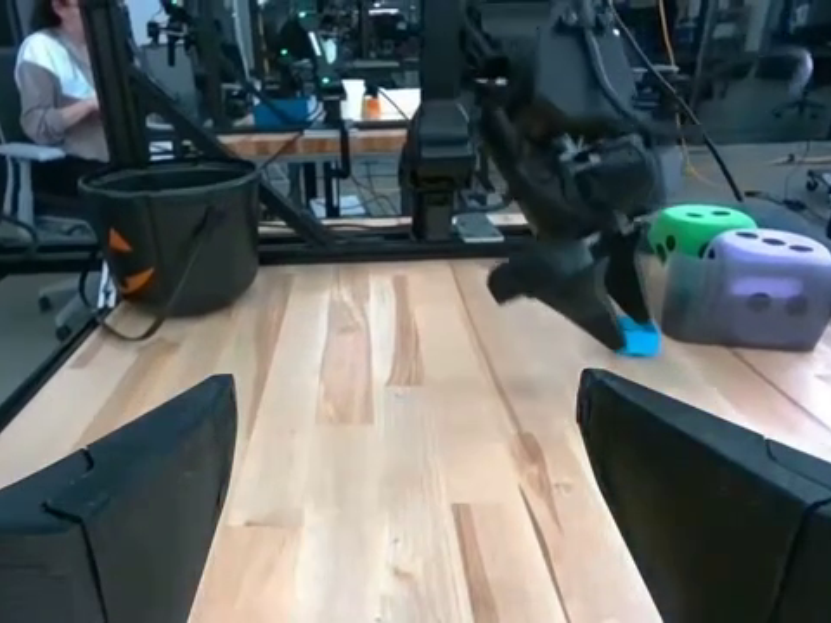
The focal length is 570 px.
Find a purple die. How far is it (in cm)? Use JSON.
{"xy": [773, 267], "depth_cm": 45.9}
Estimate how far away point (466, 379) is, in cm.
46.2
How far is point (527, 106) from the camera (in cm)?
36.5
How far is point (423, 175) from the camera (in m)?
0.656
